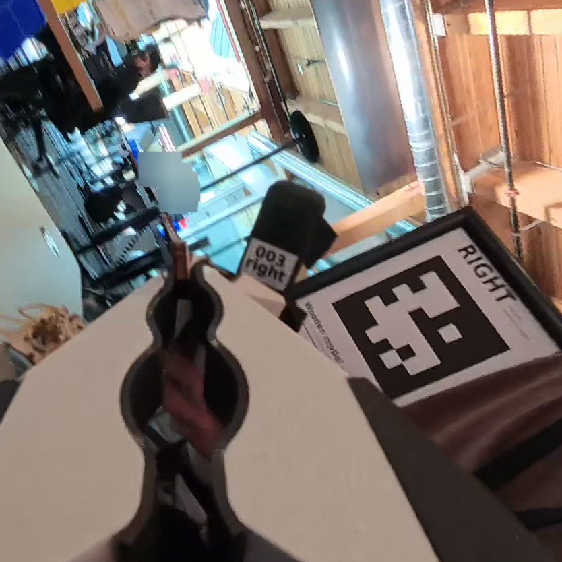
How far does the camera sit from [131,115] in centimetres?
366.3

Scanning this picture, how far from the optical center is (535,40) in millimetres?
4049

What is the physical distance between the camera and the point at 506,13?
11.796 feet

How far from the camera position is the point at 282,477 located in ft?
0.251

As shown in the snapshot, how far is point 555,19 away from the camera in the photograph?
10.843 feet

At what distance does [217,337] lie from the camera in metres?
0.106

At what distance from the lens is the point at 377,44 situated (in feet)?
14.827

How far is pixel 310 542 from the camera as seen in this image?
0.067 m

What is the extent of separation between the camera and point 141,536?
6.5 centimetres
